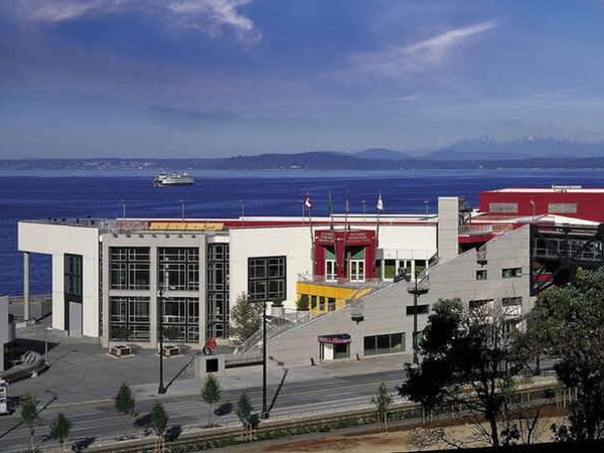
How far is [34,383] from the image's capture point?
64675 millimetres

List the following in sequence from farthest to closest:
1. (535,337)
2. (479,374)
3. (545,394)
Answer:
(545,394) > (535,337) > (479,374)

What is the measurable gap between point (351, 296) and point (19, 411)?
1168 inches

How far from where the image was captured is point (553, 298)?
46.9 meters

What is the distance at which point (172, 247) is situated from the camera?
262 feet

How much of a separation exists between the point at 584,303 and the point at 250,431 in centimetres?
1819

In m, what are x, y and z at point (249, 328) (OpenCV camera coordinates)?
(-4.24, 8.20, 75.76)

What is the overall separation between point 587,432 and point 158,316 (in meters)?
50.8

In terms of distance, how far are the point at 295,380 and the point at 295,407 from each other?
30.8 ft

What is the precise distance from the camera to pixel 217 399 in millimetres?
52637

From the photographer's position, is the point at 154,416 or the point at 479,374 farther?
the point at 154,416

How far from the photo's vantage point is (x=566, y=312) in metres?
45.6

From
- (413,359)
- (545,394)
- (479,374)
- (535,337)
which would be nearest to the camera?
(479,374)

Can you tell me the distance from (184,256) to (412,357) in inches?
828

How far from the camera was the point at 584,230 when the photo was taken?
79039mm

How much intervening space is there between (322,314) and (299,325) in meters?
2.78

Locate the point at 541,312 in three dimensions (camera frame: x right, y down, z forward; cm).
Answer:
(1203, 433, 4711)

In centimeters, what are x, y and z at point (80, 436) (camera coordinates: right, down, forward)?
(-1149, 1087, 4912)

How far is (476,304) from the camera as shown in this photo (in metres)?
77.6

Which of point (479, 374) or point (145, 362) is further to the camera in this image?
point (145, 362)

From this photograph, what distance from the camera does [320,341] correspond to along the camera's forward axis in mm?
72237

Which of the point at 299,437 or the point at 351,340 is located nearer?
the point at 299,437

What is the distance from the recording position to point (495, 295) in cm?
7923
